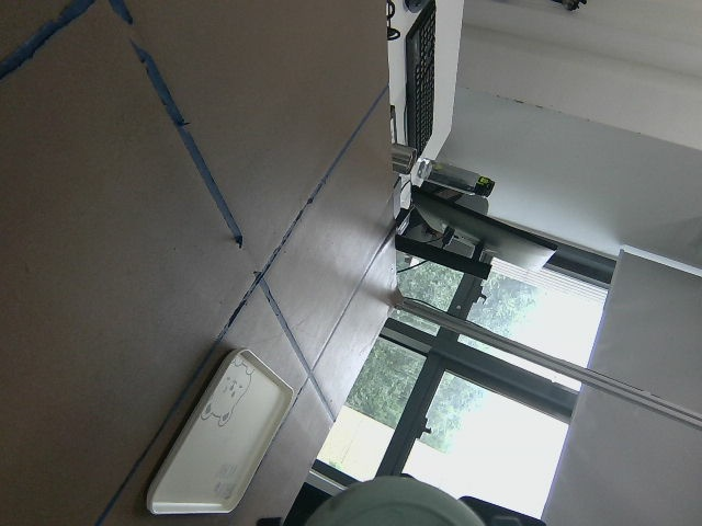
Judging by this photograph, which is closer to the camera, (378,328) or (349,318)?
(349,318)

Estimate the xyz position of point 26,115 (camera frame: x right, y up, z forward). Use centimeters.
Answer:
(-19.7, 9.1, 30.8)

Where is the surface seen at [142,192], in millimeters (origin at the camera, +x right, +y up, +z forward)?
(-172, 61, 419)

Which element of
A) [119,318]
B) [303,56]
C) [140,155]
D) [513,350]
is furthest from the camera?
[513,350]

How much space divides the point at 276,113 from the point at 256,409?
0.474 meters

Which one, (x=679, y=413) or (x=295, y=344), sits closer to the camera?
(x=295, y=344)

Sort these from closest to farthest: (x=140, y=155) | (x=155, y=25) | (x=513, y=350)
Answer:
1. (x=155, y=25)
2. (x=140, y=155)
3. (x=513, y=350)

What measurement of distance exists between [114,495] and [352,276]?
0.598 m

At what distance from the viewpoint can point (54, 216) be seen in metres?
0.351

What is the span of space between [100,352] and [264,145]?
0.271 metres

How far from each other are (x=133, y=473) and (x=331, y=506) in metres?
0.483

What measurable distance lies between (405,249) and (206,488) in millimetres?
784

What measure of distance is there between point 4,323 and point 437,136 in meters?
1.492

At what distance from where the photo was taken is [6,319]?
1.131 feet

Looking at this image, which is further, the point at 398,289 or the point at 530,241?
the point at 398,289

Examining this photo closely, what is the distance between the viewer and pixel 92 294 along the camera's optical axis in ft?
1.343

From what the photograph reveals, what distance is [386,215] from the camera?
1098 millimetres

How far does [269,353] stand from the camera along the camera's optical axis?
781 mm

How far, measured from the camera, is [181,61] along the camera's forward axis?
40.8 cm

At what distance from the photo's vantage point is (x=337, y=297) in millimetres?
991

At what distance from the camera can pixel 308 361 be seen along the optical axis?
3.190ft

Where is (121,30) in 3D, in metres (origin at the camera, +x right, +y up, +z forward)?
(-0.157, 0.161, 0.347)

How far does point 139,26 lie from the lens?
1.183 feet
